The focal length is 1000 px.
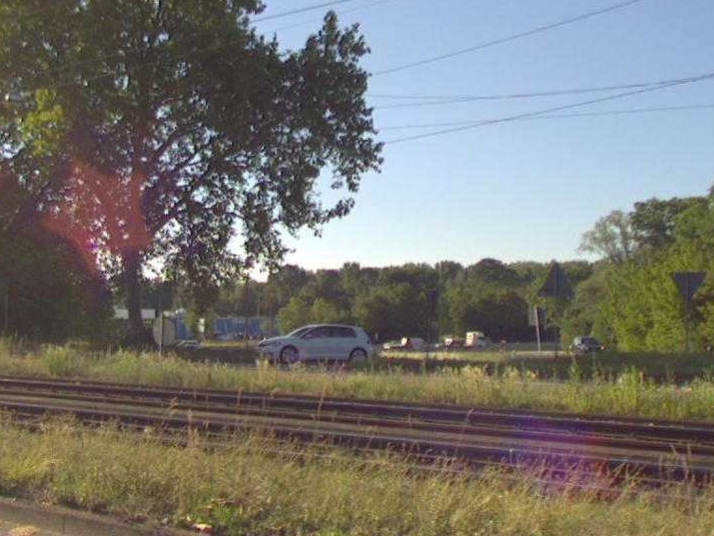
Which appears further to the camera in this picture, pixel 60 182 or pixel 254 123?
pixel 254 123

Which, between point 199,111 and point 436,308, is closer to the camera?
point 199,111

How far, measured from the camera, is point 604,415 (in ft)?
43.2

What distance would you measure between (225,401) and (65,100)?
67.5 ft

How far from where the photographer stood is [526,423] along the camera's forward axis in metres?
12.6

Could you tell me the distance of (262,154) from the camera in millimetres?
43127

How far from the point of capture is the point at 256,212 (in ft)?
144

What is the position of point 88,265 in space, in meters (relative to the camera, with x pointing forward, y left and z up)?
(50.19, 13.85, 0.10)

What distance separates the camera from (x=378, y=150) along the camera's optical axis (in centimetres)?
3655

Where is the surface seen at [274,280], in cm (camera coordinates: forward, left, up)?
(4414, 370, -53)

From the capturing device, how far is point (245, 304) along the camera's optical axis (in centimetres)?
3949

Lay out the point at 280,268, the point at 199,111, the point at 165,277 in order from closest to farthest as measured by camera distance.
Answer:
the point at 199,111
the point at 165,277
the point at 280,268

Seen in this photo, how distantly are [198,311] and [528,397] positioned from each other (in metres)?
32.4

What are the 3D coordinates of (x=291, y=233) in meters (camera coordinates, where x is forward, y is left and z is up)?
(42.51, 2.84, 1.41)

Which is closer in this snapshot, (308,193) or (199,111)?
(199,111)

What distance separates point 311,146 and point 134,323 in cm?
1000

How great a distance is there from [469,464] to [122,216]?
108ft

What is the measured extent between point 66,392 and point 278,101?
70.0 ft

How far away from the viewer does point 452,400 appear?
14375mm

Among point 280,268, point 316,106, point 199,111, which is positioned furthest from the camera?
point 280,268

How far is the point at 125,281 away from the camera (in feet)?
148

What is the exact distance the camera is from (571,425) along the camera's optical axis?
12302 millimetres

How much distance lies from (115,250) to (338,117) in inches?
598
